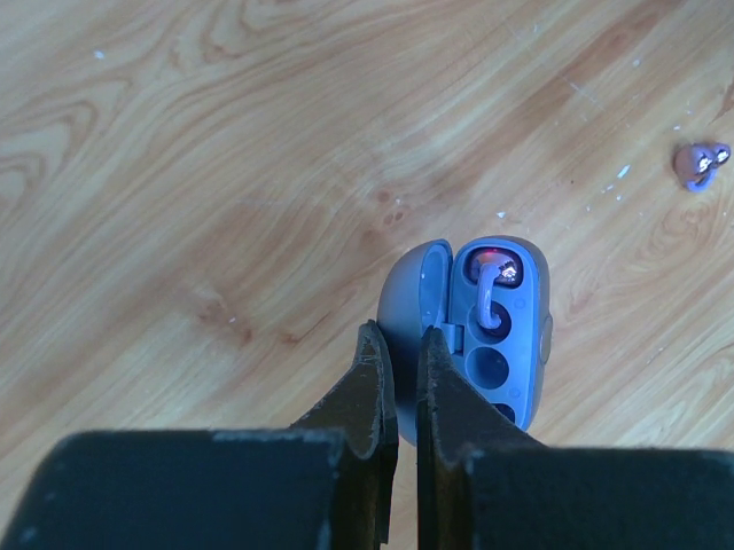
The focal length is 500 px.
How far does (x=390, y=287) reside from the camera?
137 millimetres

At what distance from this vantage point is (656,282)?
25.3 centimetres

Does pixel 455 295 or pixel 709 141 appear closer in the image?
pixel 455 295

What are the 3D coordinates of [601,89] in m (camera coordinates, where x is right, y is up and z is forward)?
(0.117, 0.092, 0.237)

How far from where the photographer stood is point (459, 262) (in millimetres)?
140

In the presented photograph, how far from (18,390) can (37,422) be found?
1.6 centimetres

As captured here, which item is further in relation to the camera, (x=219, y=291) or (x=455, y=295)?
(x=219, y=291)

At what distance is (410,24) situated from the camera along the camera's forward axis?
0.222 m

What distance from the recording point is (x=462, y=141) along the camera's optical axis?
23.1 centimetres

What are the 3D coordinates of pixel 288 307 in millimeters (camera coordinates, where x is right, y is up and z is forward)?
(-35, -15, 230)

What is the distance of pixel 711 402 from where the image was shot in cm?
26.7

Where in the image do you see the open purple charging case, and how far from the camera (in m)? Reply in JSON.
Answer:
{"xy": [498, 332], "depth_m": 0.136}

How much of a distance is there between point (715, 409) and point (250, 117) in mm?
295

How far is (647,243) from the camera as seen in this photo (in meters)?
0.250

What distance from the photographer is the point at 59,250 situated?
21.6cm

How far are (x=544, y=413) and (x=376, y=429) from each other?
20.4 cm

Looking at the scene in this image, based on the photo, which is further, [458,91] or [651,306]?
[651,306]

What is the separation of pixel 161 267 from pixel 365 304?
90mm
